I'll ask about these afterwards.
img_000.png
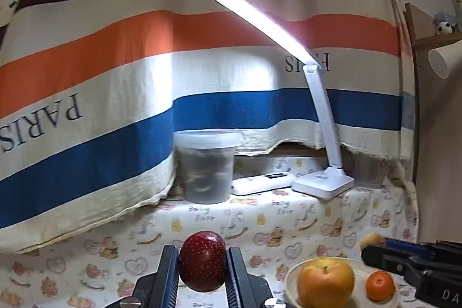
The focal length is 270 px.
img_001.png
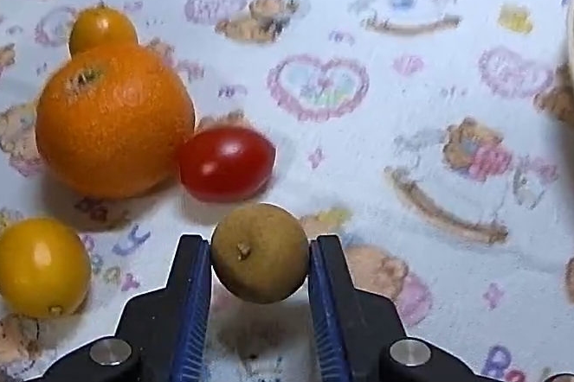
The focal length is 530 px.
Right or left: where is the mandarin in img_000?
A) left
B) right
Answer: B
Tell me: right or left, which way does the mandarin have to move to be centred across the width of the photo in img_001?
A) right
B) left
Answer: A
